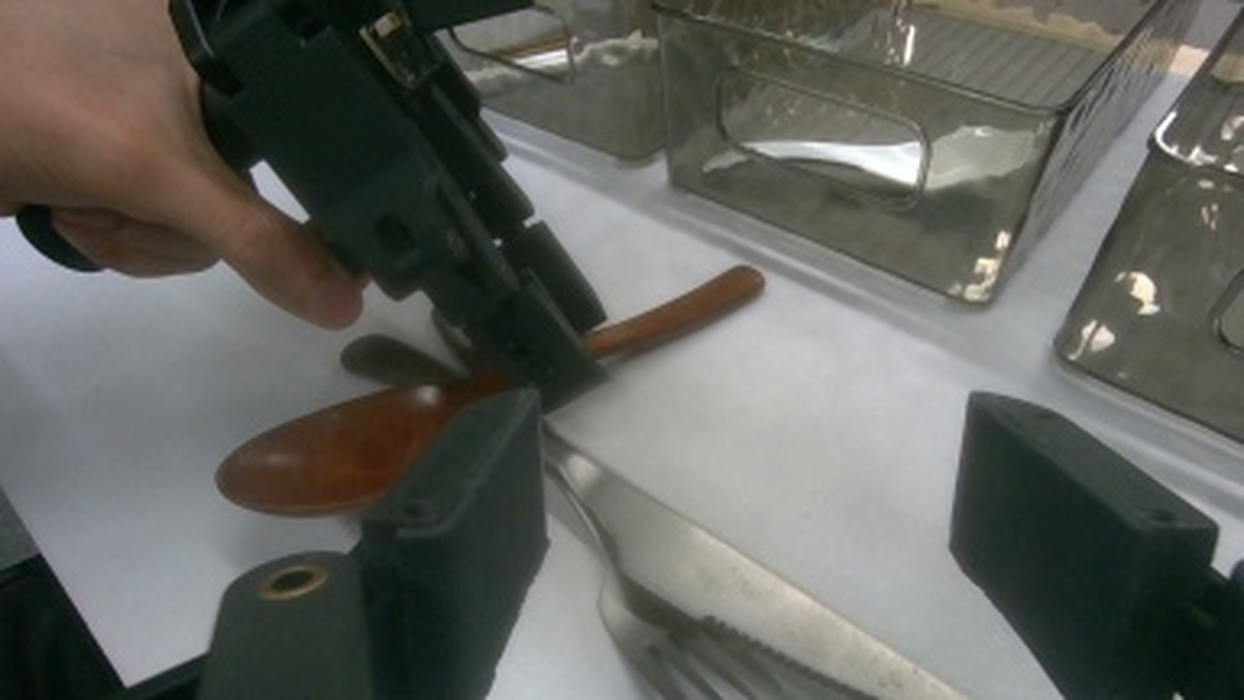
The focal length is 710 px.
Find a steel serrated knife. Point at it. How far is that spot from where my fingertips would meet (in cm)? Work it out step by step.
Where the fingertips would meet: pixel (741, 431), depth ≈ 11.2 cm
Steel serrated knife: pixel (727, 591), depth ≈ 16.9 cm
Forward = object depth - fingertip depth = 16.9 - 11.2 = 5.7 cm
Right of the fingertips ≈ 0.1 cm
Down from the fingertips ≈ 4.2 cm
Total distance = sqrt(forward^2 + right^2 + down^2) = sqrt(5.7^2 + 0.1^2 + 4.2^2) = 7.1 cm
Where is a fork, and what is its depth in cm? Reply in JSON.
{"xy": [665, 646], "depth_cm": 17.3}
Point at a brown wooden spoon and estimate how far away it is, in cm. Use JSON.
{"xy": [315, 468], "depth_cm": 19.1}
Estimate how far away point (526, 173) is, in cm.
32.7
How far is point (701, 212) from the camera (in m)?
0.30
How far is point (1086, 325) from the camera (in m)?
0.22
